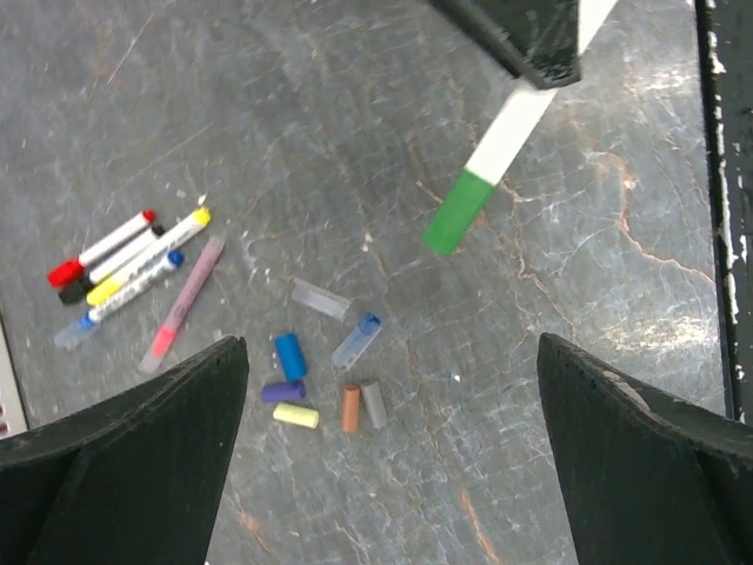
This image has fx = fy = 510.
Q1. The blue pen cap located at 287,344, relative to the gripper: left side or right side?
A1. left

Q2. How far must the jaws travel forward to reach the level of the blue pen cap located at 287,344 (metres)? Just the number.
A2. 0.111

